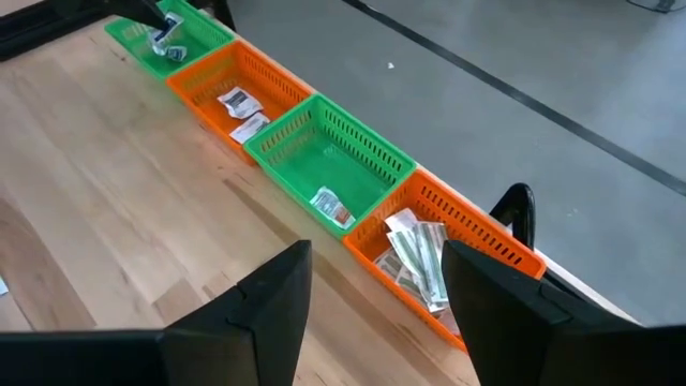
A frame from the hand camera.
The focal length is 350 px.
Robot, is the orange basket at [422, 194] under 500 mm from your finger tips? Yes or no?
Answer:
Yes.
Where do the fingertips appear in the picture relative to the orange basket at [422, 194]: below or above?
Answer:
Below.
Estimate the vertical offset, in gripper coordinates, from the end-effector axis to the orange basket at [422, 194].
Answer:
Down 75 mm.
